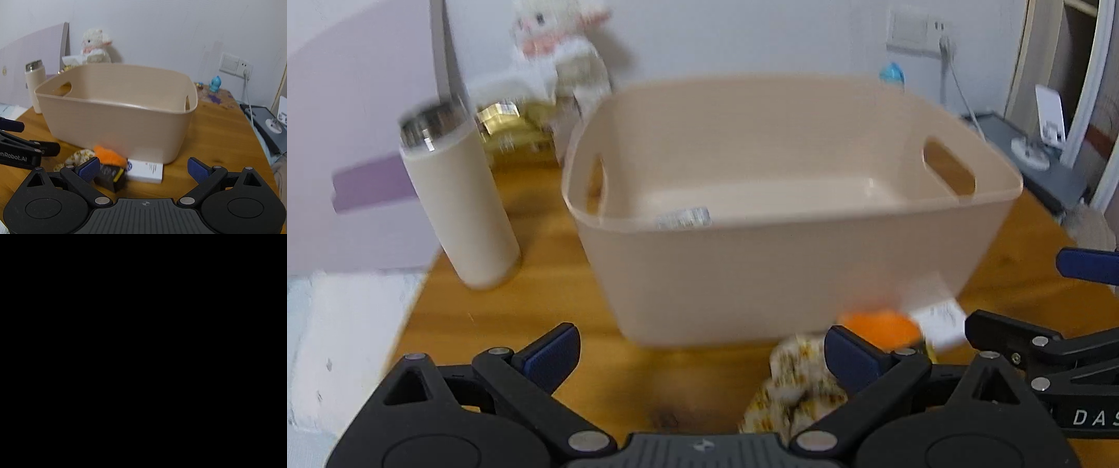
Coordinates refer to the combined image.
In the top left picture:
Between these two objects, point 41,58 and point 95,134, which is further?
point 41,58

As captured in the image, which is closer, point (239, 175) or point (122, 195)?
point (239, 175)

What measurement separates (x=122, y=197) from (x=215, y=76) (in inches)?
23.81

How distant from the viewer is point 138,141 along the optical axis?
195mm

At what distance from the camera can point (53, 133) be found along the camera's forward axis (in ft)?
0.812

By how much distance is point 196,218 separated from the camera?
4.3 centimetres

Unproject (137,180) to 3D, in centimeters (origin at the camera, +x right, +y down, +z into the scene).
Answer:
(-0.9, 9.6, 20.4)

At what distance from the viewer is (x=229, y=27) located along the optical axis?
438 millimetres

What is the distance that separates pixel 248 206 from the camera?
0.135 feet

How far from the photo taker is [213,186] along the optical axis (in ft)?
0.214

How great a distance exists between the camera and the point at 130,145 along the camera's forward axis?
203 millimetres

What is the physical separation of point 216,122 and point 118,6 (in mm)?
599

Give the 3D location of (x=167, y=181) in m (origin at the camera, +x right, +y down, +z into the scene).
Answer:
(0.037, 0.100, 0.207)

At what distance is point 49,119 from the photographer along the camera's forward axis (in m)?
0.219

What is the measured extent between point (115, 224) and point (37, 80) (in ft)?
1.279

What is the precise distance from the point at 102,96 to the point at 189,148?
10.29 inches

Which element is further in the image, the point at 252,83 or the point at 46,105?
the point at 252,83
